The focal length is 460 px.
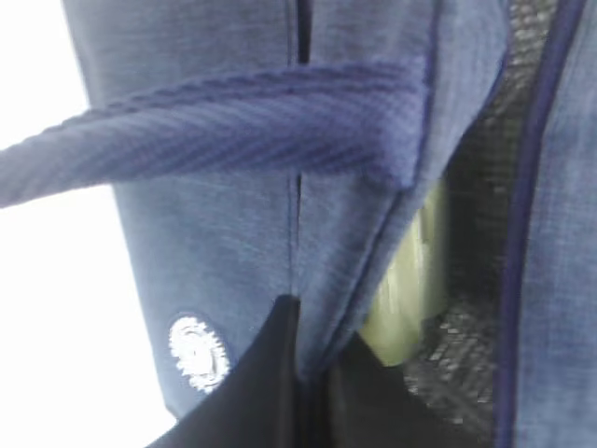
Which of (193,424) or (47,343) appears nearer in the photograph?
(193,424)

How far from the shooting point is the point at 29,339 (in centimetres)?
23.2

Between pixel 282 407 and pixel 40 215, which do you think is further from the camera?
pixel 40 215

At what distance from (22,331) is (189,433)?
20.8 cm

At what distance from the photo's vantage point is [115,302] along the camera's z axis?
0.250 meters

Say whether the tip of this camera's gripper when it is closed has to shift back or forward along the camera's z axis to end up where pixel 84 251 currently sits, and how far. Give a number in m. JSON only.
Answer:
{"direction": "forward", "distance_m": 0.120}

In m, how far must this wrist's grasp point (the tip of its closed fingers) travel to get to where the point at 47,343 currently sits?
0.179

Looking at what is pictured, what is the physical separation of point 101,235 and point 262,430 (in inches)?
7.97

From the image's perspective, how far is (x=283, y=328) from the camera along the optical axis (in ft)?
0.322

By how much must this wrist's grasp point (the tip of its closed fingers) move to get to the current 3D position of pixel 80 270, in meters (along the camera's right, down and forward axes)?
(-0.116, -0.003, 0.120)

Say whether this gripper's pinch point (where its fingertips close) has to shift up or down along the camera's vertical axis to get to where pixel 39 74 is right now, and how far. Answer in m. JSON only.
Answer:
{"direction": "up", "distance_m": 0.098}

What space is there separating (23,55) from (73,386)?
0.168 m

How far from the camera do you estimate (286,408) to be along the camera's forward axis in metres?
0.071

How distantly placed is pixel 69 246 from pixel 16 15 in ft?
0.363

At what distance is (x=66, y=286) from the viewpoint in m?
0.238

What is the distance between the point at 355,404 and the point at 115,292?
20.8 cm

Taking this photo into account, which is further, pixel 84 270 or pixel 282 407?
pixel 84 270

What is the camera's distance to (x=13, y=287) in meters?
0.226

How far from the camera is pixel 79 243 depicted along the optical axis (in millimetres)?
238

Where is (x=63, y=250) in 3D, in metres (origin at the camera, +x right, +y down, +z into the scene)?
(-0.119, 0.021, 0.235)

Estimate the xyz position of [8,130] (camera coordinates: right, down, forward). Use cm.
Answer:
(-13.4, -3.6, 21.4)

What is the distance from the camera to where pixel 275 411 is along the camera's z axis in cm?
7.0

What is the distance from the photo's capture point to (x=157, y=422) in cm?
27.0

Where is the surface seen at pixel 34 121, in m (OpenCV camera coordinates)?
(-0.125, -0.041, 0.219)
